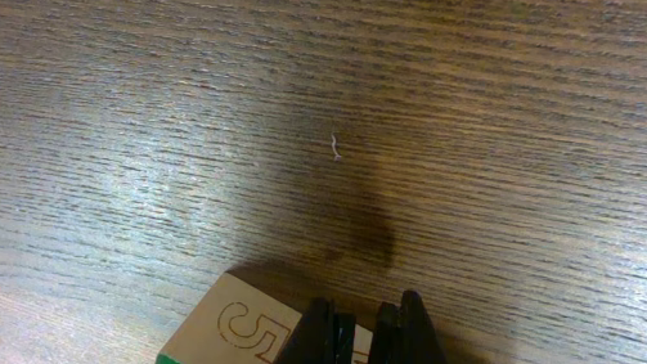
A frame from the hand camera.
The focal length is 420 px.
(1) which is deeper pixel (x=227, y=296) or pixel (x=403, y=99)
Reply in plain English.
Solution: In this photo, of pixel (x=227, y=296) and pixel (x=403, y=99), the more distant one is pixel (x=227, y=296).
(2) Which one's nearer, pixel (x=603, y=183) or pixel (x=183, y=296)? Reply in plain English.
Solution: Pixel (x=603, y=183) and pixel (x=183, y=296) differ in depth, and the closer of them is pixel (x=603, y=183).
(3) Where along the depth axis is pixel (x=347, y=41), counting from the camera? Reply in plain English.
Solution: The distance from the camera to pixel (x=347, y=41) comes out to 3.2 inches.
